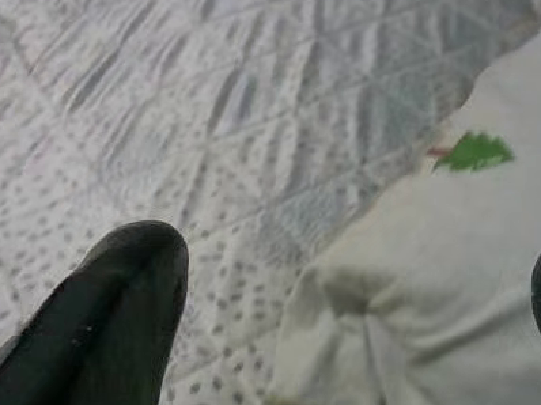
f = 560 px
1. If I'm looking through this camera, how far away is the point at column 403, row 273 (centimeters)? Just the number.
30.1
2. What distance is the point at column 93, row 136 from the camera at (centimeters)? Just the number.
54.0
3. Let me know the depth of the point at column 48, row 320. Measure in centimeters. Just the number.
6.9
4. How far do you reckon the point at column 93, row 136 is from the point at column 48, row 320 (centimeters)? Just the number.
49.6
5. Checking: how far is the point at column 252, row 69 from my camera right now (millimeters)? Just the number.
605
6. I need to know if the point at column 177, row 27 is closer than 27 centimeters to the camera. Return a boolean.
False
